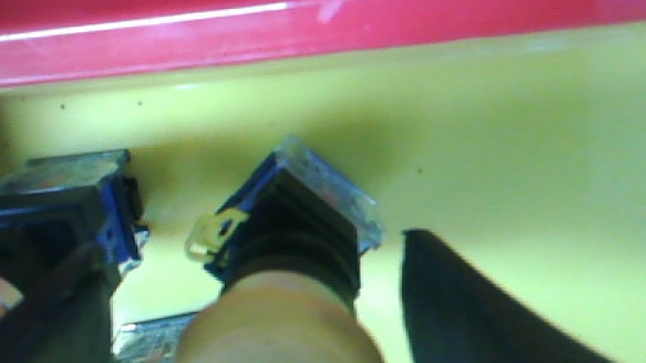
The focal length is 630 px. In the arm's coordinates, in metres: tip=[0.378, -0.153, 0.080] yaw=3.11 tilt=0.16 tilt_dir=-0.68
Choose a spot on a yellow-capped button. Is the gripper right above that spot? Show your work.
Yellow-capped button: pixel (281, 341)
Spot straight below the gripper: (265, 288)
Error right in the picture ≈ 0.004 m
Error up in the picture ≈ -0.003 m
Picture right, in the arm's axes = (cos(yaw), sin(yaw)) = (cos(3.11), sin(3.11)) = (-1.000, 0.032)
Picture up, in the arm's axes = (-sin(yaw), cos(yaw)) = (-0.032, -1.000)
Move = error right × picture right + error up × picture up = 0.004 × (-1.000, 0.032) + (-0.003) × (-0.032, -1.000) = (-0.004, 0.003) m
Goal = tip + move = (0.378, -0.153) + (-0.004, 0.003) = (0.374, -0.150) m
Length of the move = √((-0.004)² + 0.003²) = 0.005 m
Lined up (within 0.02 m)? 0.005 < 0.02, so yes
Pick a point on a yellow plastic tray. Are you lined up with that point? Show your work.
Yellow plastic tray: pixel (510, 155)
Spot straight below the gripper: (265, 288)
Error right in the picture ≈ 0.058 m
Error up in the picture ≈ 0.005 m
Picture right, in the arm's axes = (cos(yaw), sin(yaw)) = (cos(3.11), sin(3.11)) = (-1.000, 0.032)
Picture up, in the arm's axes = (-sin(yaw), cos(yaw)) = (-0.032, -1.000)
Move = error right × picture right + error up × picture up = 0.058 × (-1.000, 0.032) + 0.005 × (-0.032, -1.000) = (-0.058, -0.003) m
Goal = tip + move = (0.378, -0.153) + (-0.058, -0.003) = (0.320, -0.156) m
Length of the move = √((-0.058)² + (-0.003)²) = 0.058 m
Lined up (within 0.02 m)? 0.058 ≥ 0.02, so no
